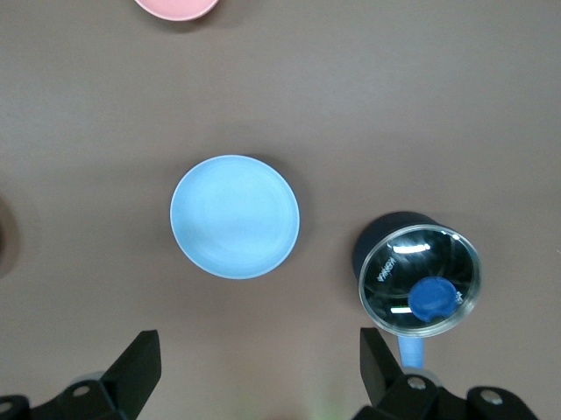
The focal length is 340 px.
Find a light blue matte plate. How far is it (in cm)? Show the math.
Pixel: (234, 214)
Edge pixels: (189, 171), (281, 263)
Span in the image = sqrt((281 - 189)^2 + (263 - 171)^2) = 130 px
True span ≈ 20.1 cm
Depth = focal length * true span / span in the image = 340 * 20.1 / 130 = 52.6 cm
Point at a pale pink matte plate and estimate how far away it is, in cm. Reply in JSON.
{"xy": [178, 13], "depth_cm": 44.8}
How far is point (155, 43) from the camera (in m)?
0.479
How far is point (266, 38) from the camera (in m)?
0.474
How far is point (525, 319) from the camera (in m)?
0.581
